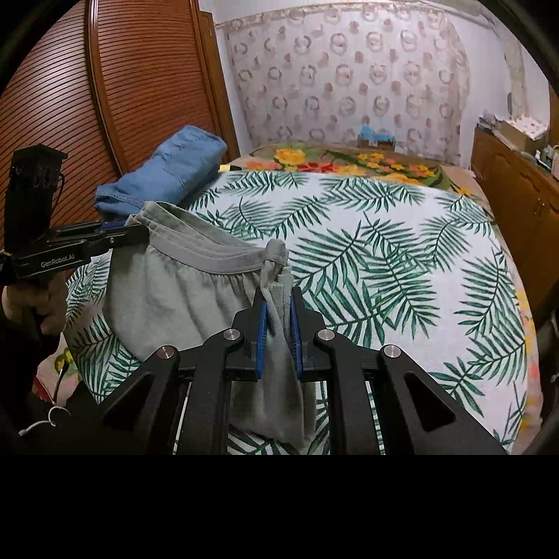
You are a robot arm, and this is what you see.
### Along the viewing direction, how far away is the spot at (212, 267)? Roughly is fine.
about 18 centimeters

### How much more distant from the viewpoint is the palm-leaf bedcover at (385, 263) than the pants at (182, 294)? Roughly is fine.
about 5 centimeters

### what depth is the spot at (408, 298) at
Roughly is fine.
about 18 centimeters

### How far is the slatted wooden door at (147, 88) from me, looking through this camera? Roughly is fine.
about 69 centimeters

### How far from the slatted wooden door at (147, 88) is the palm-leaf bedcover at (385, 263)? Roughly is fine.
about 113 centimeters

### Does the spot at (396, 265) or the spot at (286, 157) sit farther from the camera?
the spot at (286, 157)

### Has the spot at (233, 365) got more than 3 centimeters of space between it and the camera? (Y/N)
Y

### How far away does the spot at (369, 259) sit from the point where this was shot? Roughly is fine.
about 22 centimeters

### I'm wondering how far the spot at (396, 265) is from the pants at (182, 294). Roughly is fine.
about 21 centimeters

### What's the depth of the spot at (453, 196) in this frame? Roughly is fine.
about 29 centimeters

